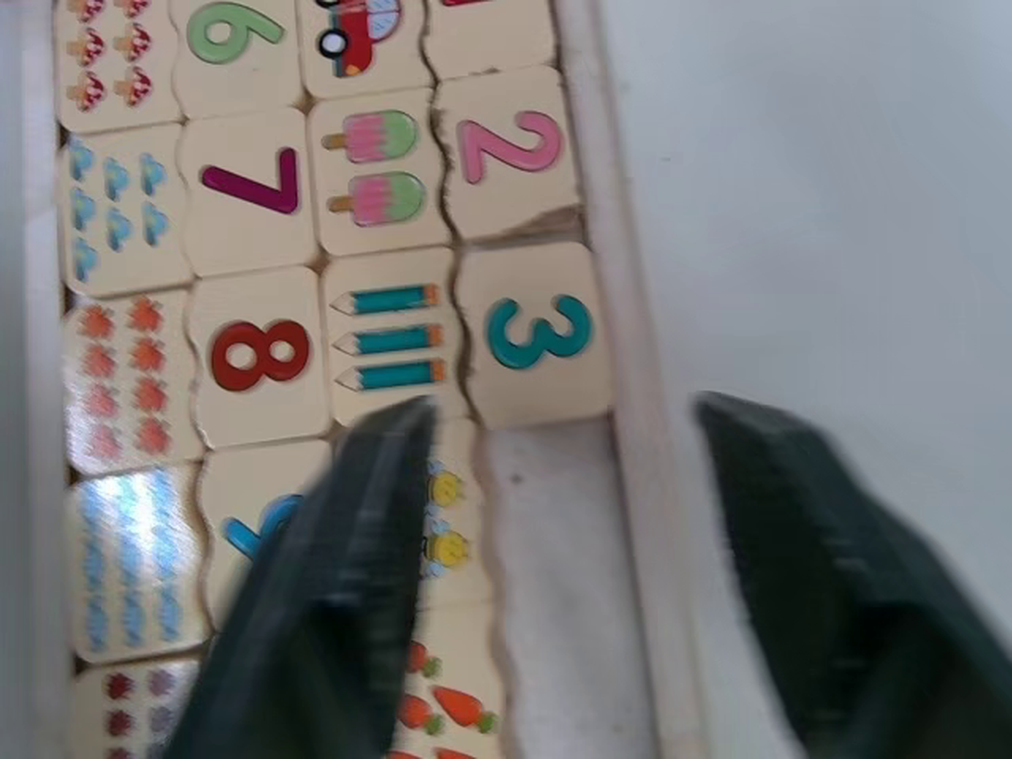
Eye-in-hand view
Question: To pass between the yellow-marked tile at (x=135, y=530) and the red car without going around either, which side of the yellow-marked tile at (x=135, y=530) should the fingers skim past, right or left?
Answer: right

Question: Viewing this photo upside down, on which side of the yellow-marked tile at (x=135, y=530) does the red car appear: left or right?
Answer: left

